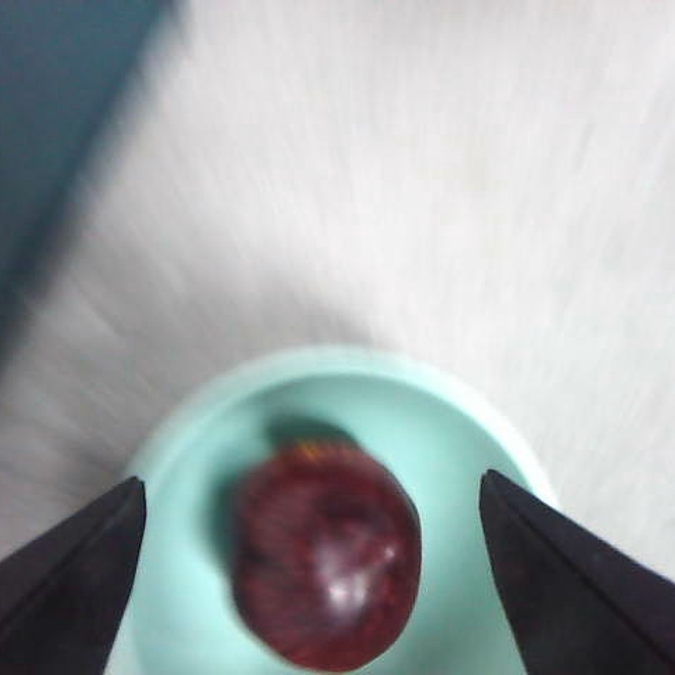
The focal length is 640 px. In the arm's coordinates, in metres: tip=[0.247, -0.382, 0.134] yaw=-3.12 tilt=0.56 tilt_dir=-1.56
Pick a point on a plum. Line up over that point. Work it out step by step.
Plum: pixel (326, 553)
Where the gripper would land: (318, 485)
Gap right in the picture ≈ 0.002 m
Gap up in the picture ≈ -0.016 m
Picture right, in the arm's axes = (cos(yaw), sin(yaw)) = (cos(-3.12), sin(-3.12)) = (-1.000, -0.022)
Picture up, in the arm's axes = (-sin(yaw), cos(yaw)) = (0.022, -1.000)
Move = gap right × picture right + gap up × picture up = 0.002 × (-1.000, -0.022) + (-0.016) × (0.022, -1.000) = (-0.002, 0.016) m
New position = tip + move = (0.247, -0.382) + (-0.002, 0.016) = (0.245, -0.366) m
Length of the move = √((-0.002)² + 0.016²) = 0.016 m
Lined up before moving (within 0.02 m)? 0.016 < 0.02, so yes
